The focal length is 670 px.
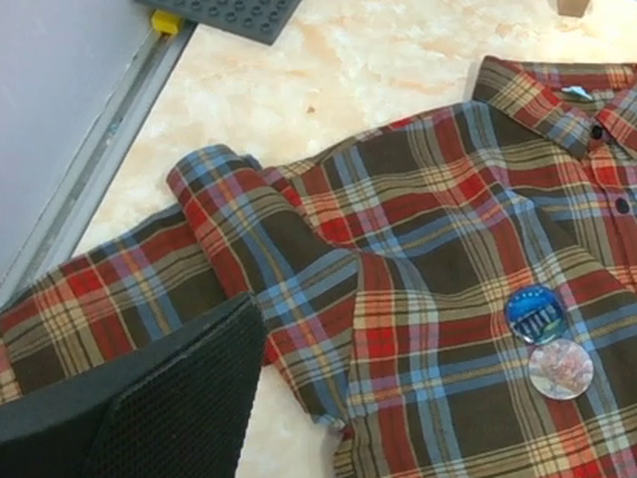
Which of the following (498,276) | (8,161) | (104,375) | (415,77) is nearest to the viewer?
(104,375)

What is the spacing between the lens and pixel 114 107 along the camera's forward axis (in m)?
0.594

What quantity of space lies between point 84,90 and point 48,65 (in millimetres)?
51

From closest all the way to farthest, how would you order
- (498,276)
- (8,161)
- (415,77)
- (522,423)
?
(522,423) → (498,276) → (8,161) → (415,77)

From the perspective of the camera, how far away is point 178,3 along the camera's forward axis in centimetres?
61.3

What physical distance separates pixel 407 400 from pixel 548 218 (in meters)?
0.175

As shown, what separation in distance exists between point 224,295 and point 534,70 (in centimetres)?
32.7

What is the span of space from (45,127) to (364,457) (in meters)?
0.338

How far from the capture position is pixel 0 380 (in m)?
0.447

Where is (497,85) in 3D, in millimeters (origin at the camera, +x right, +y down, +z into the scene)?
(147, -127, 533)

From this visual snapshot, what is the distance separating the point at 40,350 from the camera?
0.453m

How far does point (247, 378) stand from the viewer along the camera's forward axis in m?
0.141

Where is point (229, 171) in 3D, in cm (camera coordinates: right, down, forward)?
(-5.7, -4.6, 47.0)

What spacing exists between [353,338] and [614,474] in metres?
0.187

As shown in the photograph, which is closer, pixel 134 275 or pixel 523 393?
pixel 523 393

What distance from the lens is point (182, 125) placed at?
55.2 cm

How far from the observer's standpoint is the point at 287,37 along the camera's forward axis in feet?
1.967

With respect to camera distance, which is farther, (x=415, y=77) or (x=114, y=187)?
(x=415, y=77)

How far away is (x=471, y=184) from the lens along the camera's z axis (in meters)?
0.509

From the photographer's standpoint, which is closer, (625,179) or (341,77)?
(625,179)

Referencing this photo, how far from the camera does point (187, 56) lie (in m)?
0.588

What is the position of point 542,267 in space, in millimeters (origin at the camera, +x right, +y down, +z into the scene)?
(164, 21, 471)
